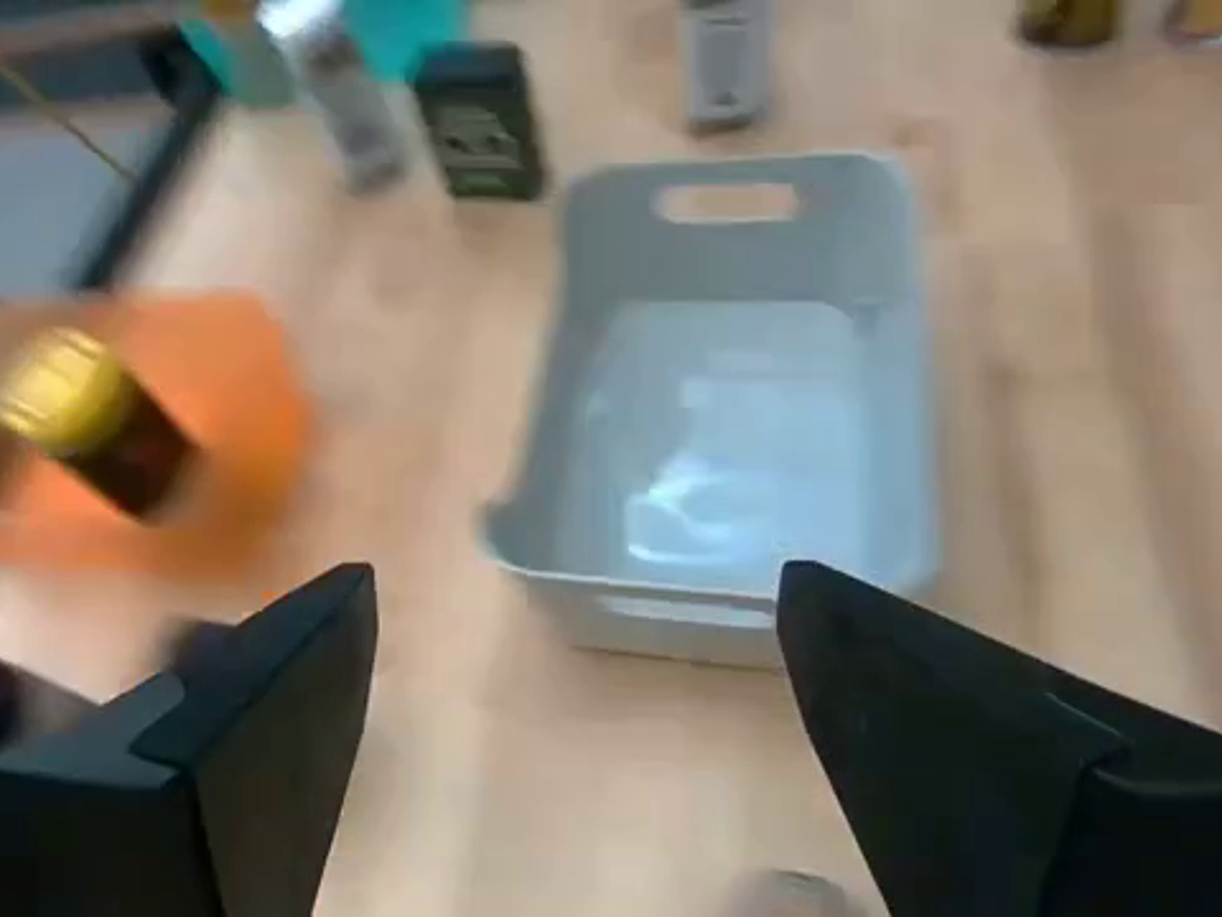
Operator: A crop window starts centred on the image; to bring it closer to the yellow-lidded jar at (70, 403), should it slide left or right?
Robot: left
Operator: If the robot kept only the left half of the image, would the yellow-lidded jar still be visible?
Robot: yes
